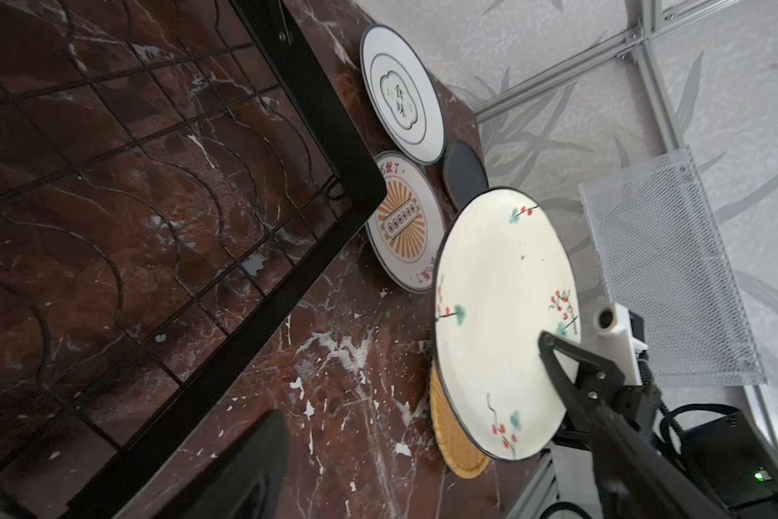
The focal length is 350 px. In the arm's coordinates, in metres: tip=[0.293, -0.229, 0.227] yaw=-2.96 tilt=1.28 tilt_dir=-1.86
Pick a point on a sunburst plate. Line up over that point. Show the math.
Sunburst plate: at (406, 224)
Spot straight below the gripper: (126, 445)
Offset right in the picture ~ 0.215 m
Offset up in the picture ~ 0.248 m
Picture right, in the arm's axes = (cos(yaw), sin(yaw)) = (cos(-2.96), sin(-2.96)) = (-0.984, -0.181)
Picture up, in the arm's axes = (-sin(yaw), cos(yaw)) = (0.181, -0.984)
Move = offset right * picture right + offset up * picture up = 0.215 * (-0.984, -0.181) + 0.248 * (0.181, -0.984) = (-0.167, -0.283) m
Goal = tip + move = (0.293, -0.229) + (-0.167, -0.283) = (0.126, -0.512) m
Distance to move = sqrt((-0.167)**2 + (-0.283)**2) = 0.329 m
Lined up before the move (within 0.02 m)? 0.329 >= 0.02, so no
